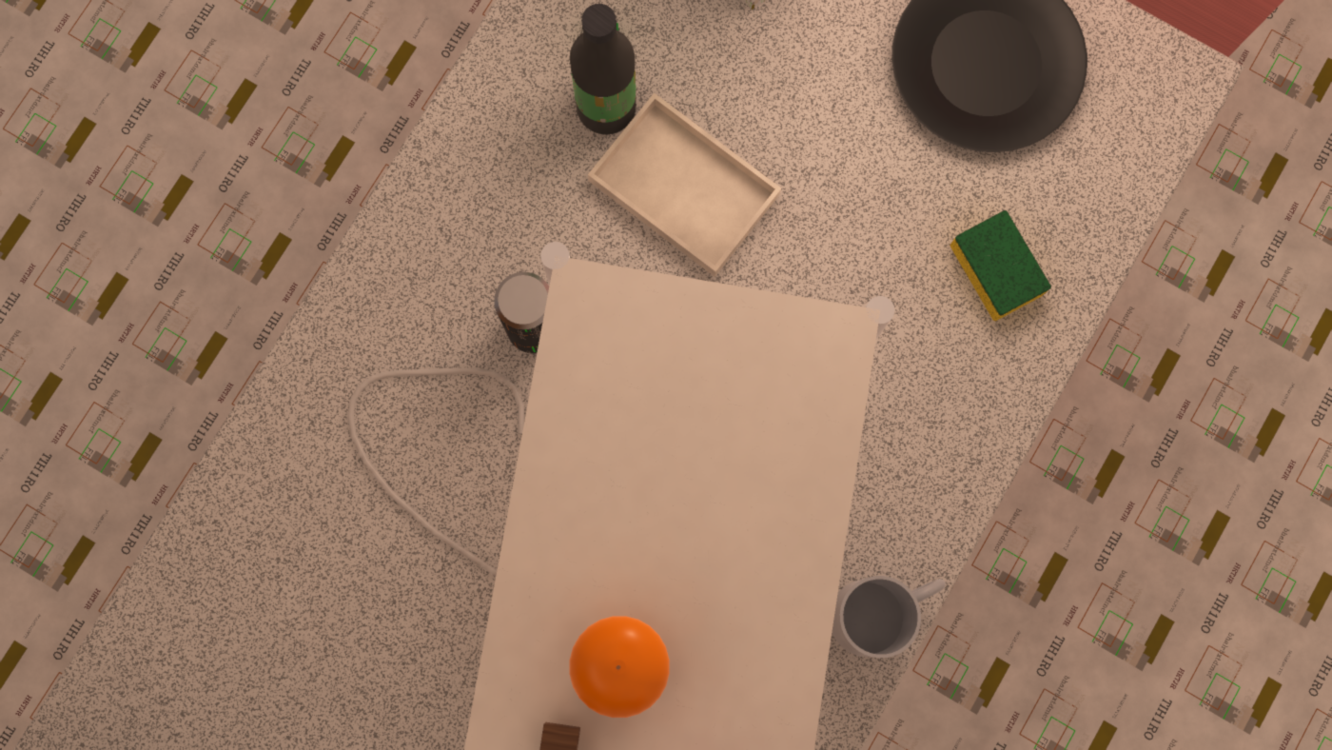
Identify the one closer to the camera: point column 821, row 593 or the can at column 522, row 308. point column 821, row 593
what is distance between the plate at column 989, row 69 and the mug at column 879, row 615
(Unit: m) 0.6
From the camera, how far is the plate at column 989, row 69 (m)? 1.7
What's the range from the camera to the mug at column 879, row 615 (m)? 1.6
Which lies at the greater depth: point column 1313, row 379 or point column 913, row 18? point column 1313, row 379
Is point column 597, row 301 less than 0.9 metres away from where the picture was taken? No.
